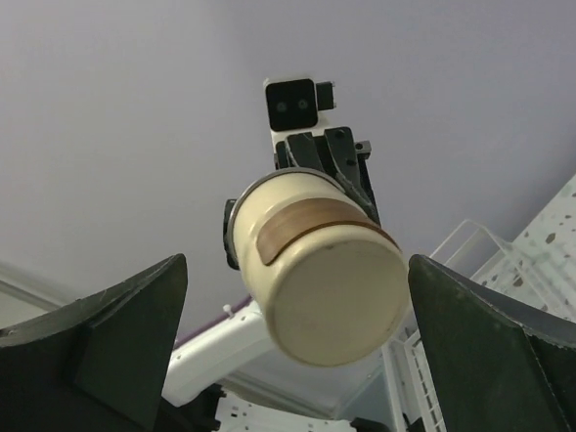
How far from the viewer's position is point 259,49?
1.882 ft

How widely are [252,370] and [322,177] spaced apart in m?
0.738

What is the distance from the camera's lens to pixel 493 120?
598 millimetres

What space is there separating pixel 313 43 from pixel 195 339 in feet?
1.439

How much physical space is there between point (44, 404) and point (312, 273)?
0.337 feet

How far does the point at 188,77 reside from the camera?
0.597 metres

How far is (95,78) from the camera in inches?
23.84

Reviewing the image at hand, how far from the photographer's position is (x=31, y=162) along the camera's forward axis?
67.0 centimetres

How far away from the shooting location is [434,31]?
1.800 feet

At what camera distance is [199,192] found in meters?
0.677

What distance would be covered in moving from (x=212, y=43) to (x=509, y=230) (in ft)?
1.948

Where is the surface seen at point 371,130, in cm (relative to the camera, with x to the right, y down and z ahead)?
(13.4, -13.8, 61.6)

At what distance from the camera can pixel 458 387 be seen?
10.2 cm

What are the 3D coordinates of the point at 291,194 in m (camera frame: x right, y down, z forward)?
(0.002, -0.011, 0.196)

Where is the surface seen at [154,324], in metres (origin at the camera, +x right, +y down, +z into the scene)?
(-0.040, 0.033, 0.117)

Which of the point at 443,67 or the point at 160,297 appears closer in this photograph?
the point at 160,297

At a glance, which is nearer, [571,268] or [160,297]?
[160,297]

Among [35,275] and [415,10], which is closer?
[415,10]

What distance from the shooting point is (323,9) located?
546 millimetres

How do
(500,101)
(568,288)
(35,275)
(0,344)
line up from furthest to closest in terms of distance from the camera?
(35,275), (500,101), (568,288), (0,344)

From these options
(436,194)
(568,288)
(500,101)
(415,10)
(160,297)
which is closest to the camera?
(160,297)

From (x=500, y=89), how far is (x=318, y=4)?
304mm

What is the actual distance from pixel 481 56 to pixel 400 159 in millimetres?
192
